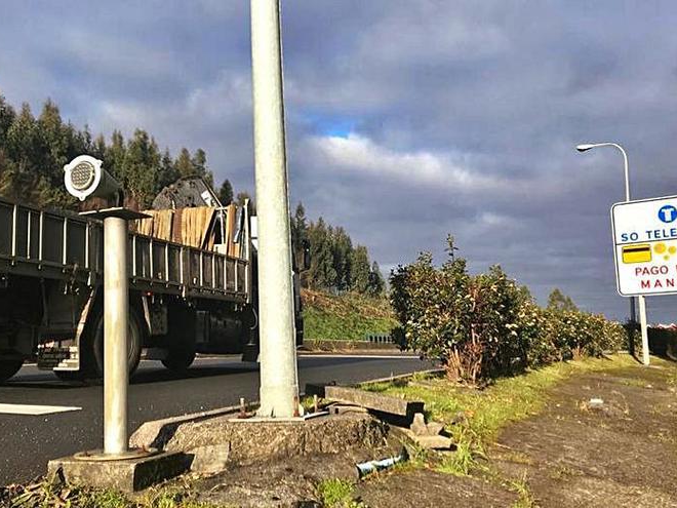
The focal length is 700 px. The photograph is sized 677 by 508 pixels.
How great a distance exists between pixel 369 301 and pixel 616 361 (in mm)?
45638

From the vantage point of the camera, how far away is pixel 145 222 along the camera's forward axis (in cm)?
1398

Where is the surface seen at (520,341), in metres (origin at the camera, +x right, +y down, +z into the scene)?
(3.21, 1.54, 12.46)

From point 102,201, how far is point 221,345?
926cm

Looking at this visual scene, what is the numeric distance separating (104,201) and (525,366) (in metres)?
11.8

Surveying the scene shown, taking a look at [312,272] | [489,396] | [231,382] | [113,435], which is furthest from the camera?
[312,272]

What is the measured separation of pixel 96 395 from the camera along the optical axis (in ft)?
28.8

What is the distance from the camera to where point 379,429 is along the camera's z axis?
5112 mm

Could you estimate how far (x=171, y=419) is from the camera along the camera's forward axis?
5180 millimetres

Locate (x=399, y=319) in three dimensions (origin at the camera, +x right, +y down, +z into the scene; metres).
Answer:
(1.04, 1.12, 12.01)

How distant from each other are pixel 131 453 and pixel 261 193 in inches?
80.7

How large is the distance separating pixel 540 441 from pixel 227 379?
641 centimetres

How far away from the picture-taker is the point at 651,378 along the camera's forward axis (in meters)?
17.3

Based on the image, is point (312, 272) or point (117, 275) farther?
point (312, 272)

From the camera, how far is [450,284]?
35.4ft

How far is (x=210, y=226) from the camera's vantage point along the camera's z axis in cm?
1334

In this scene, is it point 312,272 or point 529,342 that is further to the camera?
point 312,272

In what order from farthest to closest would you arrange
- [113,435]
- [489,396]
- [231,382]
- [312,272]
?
[312,272]
[231,382]
[489,396]
[113,435]

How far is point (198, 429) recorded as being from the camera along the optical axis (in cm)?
467

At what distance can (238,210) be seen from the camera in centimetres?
1350

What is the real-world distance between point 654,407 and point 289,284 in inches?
342

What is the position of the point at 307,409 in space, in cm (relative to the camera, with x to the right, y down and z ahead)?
(-26, 130, 585)
